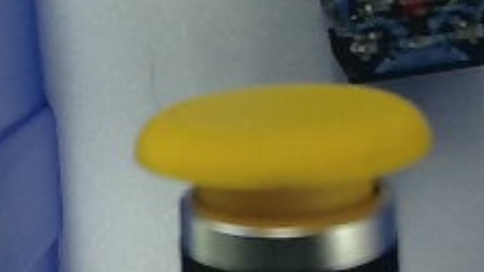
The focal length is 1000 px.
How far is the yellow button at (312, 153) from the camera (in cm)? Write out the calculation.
True size ≈ 4.3 cm
Endpoints: (137, 153), (424, 153)
Size in the image = 424 - 137 = 287 px
Distance from the camera = focal length × true size / size in the image = 1000 × 4.3 / 287 = 15.0 cm
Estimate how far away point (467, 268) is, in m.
0.25
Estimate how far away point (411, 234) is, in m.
0.25
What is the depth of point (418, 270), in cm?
25.0
